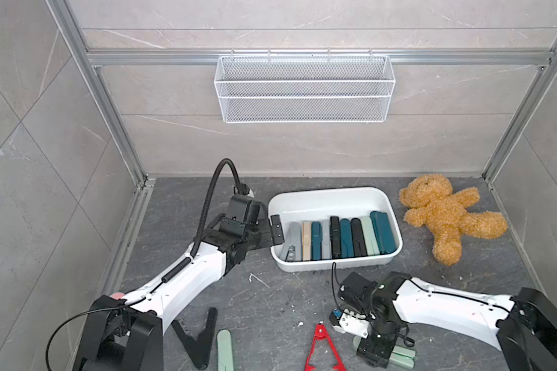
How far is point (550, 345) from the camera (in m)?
0.480
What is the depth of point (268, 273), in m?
1.001
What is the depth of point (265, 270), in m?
1.007
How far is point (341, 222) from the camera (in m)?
1.074
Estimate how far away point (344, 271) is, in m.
1.003
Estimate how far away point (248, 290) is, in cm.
97.0
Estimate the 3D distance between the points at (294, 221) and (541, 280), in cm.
72.6
